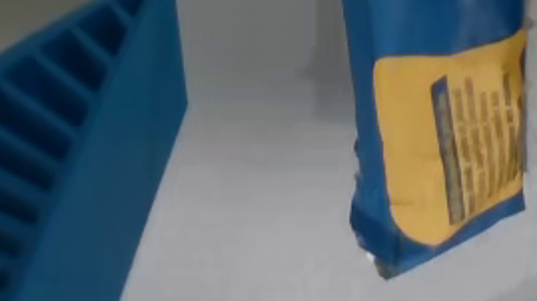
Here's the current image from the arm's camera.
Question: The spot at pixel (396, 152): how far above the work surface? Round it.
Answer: Its height is 3cm.

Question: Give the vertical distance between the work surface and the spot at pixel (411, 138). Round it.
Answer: It's 3cm up.

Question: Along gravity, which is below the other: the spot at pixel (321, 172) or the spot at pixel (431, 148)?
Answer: It's the spot at pixel (321, 172).

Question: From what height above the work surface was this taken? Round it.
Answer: The camera is at 23cm.

